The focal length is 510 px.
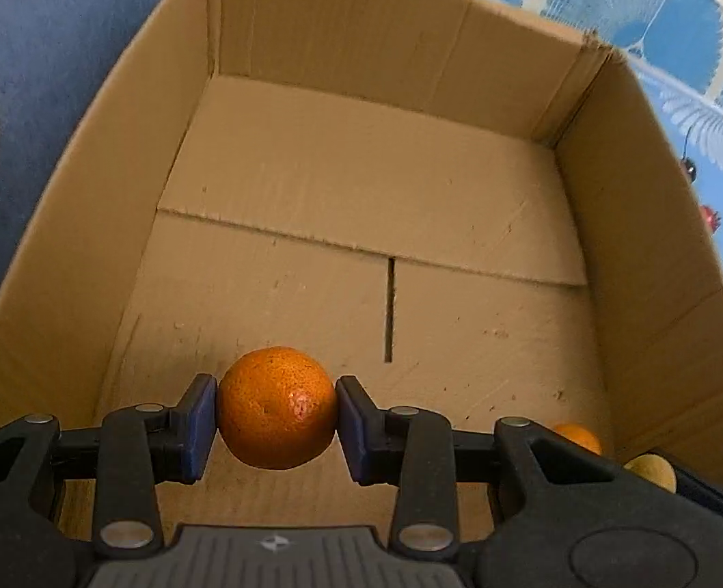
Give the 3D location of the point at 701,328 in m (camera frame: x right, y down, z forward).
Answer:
(0.165, 0.019, 0.204)

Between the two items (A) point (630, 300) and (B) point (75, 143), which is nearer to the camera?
(B) point (75, 143)

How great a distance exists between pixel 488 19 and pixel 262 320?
0.757ft

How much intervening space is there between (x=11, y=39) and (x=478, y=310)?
275 millimetres

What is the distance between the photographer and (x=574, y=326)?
0.288m

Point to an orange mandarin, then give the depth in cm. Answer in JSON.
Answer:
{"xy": [277, 408], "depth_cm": 13.0}

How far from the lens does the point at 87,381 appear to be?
0.189m

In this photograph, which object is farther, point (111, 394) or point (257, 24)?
point (257, 24)

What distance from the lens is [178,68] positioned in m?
0.250

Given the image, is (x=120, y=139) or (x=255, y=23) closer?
(x=120, y=139)

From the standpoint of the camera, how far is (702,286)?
20.7 cm

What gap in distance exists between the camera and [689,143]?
472mm

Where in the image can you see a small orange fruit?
(575, 437)

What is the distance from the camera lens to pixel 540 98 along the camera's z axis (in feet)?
1.075

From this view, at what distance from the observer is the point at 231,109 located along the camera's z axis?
30.9 centimetres

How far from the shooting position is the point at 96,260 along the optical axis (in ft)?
0.611

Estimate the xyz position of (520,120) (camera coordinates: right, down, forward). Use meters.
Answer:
(0.121, -0.124, 0.348)

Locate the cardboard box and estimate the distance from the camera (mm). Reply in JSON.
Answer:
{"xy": [130, 135], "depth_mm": 201}

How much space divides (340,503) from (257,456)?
3.71 inches

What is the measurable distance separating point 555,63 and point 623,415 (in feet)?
0.736
